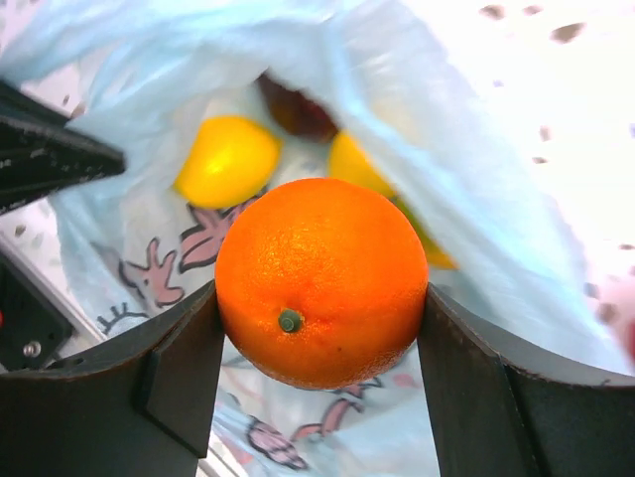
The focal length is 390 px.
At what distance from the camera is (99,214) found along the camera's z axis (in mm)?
211

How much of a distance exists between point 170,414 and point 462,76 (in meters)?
0.180

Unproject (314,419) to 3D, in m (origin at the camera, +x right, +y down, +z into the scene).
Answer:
(-0.009, 0.135, 0.300)

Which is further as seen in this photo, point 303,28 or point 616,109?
point 616,109

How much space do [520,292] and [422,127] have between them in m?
0.089

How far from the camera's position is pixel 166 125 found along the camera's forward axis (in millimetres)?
197

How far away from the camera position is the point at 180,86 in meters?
0.179

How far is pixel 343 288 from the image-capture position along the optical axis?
0.111m

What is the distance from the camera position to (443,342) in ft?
0.365

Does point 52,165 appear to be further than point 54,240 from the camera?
No

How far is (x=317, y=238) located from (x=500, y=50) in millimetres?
283

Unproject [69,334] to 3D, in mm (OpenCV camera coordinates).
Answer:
(-232, 81, 351)

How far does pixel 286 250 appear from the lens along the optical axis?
11.3 centimetres

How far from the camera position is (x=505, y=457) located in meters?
0.075

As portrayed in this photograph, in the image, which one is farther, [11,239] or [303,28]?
[11,239]

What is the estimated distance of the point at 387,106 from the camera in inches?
7.16

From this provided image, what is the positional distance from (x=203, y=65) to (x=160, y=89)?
0.023 meters

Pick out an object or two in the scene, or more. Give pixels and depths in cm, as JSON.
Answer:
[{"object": "dark fruit", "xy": [298, 109], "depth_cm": 27.2}, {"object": "yellow lemon", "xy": [228, 159], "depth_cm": 27.7}]
